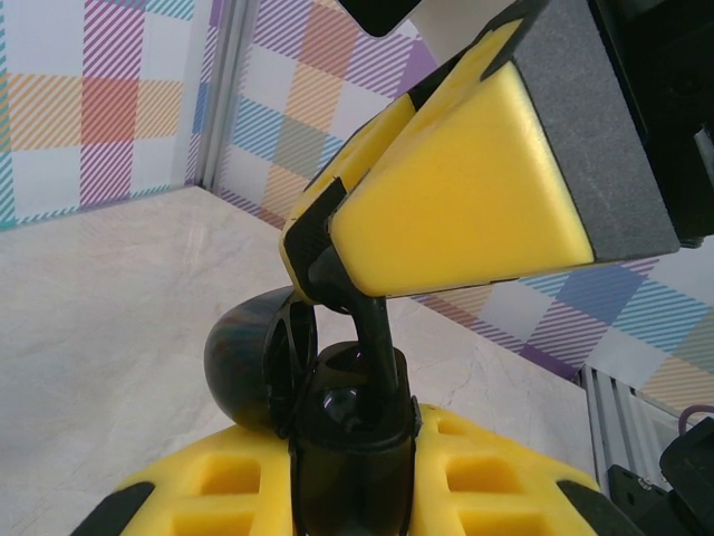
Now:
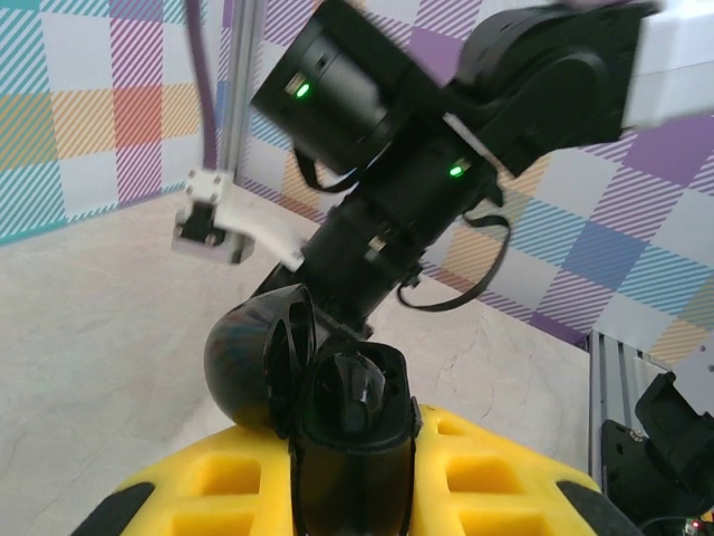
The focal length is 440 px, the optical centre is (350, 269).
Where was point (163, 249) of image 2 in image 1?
[129, 260]
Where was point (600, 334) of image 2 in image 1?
[593, 369]
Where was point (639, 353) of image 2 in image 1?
[632, 390]
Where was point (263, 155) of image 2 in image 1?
[244, 165]
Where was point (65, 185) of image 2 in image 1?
[17, 181]
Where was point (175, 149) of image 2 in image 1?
[149, 151]
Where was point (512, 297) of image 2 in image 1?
[503, 327]
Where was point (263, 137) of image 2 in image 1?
[246, 146]
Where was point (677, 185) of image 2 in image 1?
hidden
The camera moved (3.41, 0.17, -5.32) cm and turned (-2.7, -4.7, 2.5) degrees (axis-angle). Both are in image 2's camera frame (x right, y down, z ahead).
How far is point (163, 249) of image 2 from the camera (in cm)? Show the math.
Same point in image 1: (129, 260)
Lens distortion: small
Without the rotation = (129, 260) rotated by (2.7, 4.7, -2.5) degrees = (172, 248)
Parallax in x = 172 - 163 = 9 px, too small to triangulate
Estimated depth: about 60.5 cm
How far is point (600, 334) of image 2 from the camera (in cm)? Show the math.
Same point in image 1: (593, 369)
Lens distortion: small
Without the rotation = (593, 369) rotated by (2.7, 4.7, -2.5) degrees = (644, 340)
Parallax in x = 644 - 600 = 44 px
Pixels from centre = 644 - 350 = 294 px
Depth = (focal length * move right - pixels from centre * move ahead) / parallax = (440 * 3.41 - 294 * (-5.32)) / 44 = (1500.4 - (-1564.08)) / 44 = 3064.48 / 44 = 69.6 cm
